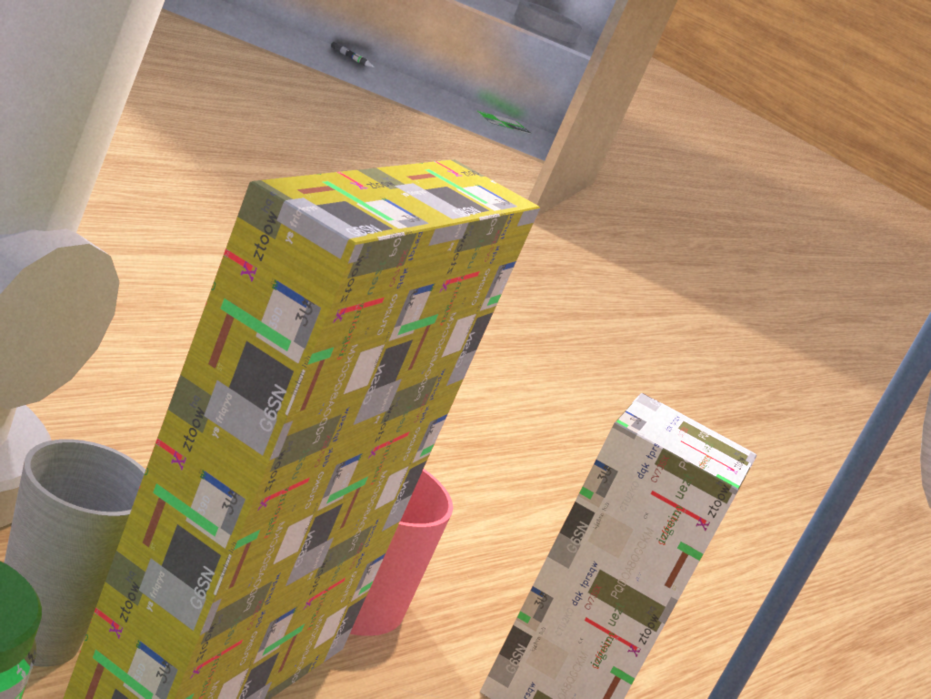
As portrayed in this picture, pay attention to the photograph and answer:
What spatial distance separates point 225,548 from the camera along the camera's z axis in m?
0.616

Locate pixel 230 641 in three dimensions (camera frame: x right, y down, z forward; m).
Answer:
(-0.113, 0.140, 0.668)

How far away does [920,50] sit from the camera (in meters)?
3.338

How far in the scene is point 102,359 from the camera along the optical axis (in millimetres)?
1034

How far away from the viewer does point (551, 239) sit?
1802 mm

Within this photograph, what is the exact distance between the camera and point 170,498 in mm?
626

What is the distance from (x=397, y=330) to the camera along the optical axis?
645 millimetres

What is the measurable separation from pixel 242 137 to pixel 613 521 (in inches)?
39.58

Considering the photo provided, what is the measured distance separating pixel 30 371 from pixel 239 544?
0.716 ft

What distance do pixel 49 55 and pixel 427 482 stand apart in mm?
354

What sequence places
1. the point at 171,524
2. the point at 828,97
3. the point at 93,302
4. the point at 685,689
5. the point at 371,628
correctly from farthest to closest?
the point at 828,97 → the point at 685,689 → the point at 371,628 → the point at 93,302 → the point at 171,524

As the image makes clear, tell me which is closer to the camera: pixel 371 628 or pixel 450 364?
pixel 450 364

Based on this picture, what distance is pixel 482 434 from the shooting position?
1183mm

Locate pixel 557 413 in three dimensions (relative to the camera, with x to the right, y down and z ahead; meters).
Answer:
(0.086, 0.060, 1.290)

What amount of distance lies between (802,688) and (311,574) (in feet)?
1.503

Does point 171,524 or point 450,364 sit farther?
point 450,364

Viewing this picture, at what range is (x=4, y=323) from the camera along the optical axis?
726mm
